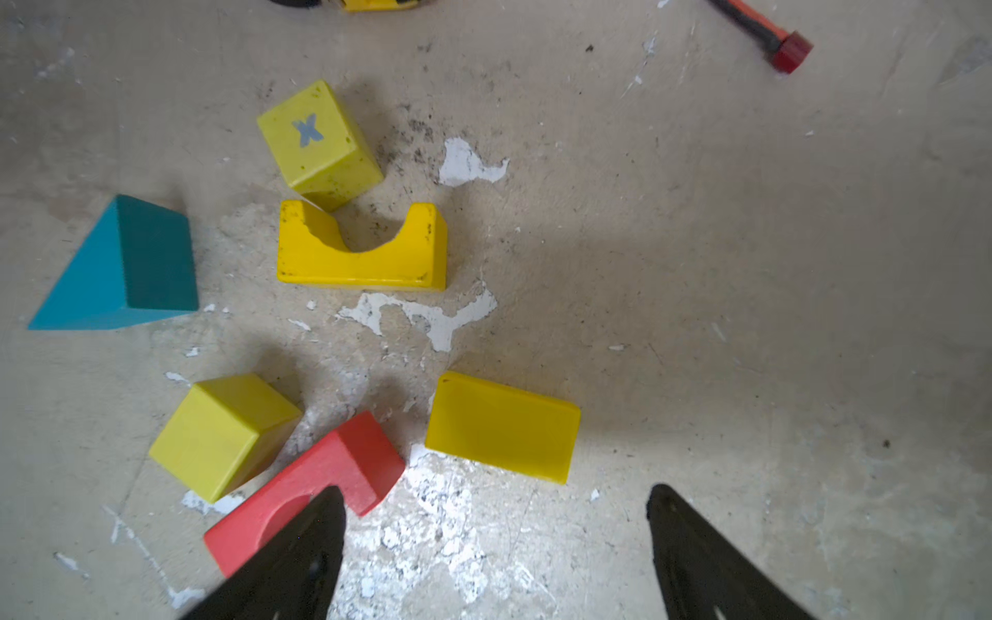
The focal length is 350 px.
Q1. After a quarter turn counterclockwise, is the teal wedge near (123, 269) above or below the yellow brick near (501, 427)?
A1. below

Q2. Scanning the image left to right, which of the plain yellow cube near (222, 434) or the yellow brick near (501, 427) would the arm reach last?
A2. the yellow brick

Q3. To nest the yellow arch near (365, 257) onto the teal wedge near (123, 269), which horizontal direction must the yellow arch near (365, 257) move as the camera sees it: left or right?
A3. left

